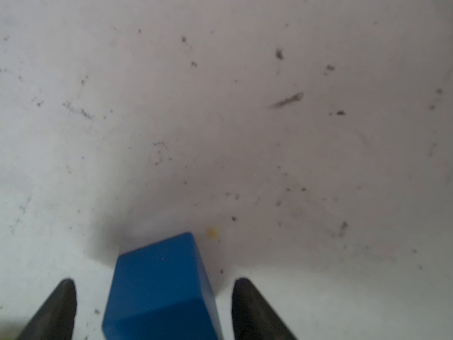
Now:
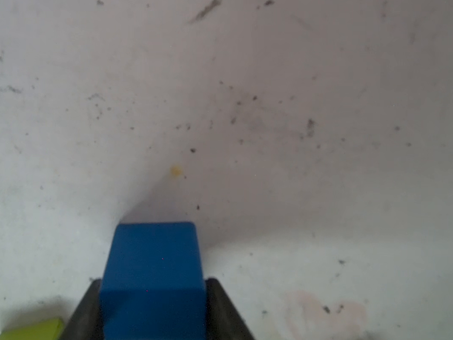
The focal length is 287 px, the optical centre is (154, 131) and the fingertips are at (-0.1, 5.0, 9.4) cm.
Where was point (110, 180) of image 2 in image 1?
[147, 224]
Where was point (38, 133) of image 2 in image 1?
[94, 160]
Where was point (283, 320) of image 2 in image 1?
out of view
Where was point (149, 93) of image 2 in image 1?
[211, 156]
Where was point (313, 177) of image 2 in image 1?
[332, 272]
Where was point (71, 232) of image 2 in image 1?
[93, 261]
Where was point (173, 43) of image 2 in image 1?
[247, 120]
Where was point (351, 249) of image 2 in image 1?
out of view
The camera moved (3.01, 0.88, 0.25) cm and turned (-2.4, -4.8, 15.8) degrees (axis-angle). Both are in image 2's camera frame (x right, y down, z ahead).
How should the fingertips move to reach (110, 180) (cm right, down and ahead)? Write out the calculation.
Match in image 1: (147, 224)
Lens distortion: small
Without the rotation = (147, 224) rotated by (2.4, 4.8, -15.8) degrees = (194, 207)
Parallax in x = 194 - 110 = 84 px
Pixels from centre = 194 - 154 = 40 px
Depth = (focal length * move right - pixels from centre * move ahead) / parallax = (287 * 3.01 - 40 * 0.25) / 84 = (863.87 - 10) / 84 = 853.87 / 84 = 10.2 cm
Right of the camera ~ -1.5 cm
Down from the camera ~ 1.6 cm
From the fingertips = (right, down, depth) - fingertips = (-1.5, 1.6, 10.2) - (-0.1, 5.0, 9.4) = (-1.4, -3.4, 0.8) cm
Would closing now pinch that exact spot? no
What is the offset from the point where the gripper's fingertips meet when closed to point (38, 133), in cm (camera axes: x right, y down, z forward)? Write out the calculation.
Match in image 1: (94, 160)
Lens distortion: small
Without the rotation = (94, 160) rotated by (2.4, 4.8, -15.8) degrees = (127, 159)
Parallax in x = 127 - 38 = 89 px
Pixels from centre = 127 - 154 = -27 px
Depth = (focal length * move right - pixels from centre * move ahead) / parallax = (287 * 3.01 - (-27) * 0.25) / 89 = (863.87 - (-6.75)) / 89 = 870.62 / 89 = 9.8 cm
Right of the camera = (x - centre x) * depth / focal length = (38 - 154) * 9.8 / 287 = -4.0 cm
Down from the camera = (y - centre y) * depth / focal length = (133 - 131) * 9.8 / 287 = 0.1 cm
From the fingertips = (right, down, depth) - fingertips = (-4.0, 0.1, 9.8) - (-0.1, 5.0, 9.4) = (-3.9, -4.9, 0.4) cm
Would closing now pinch that exact spot? no
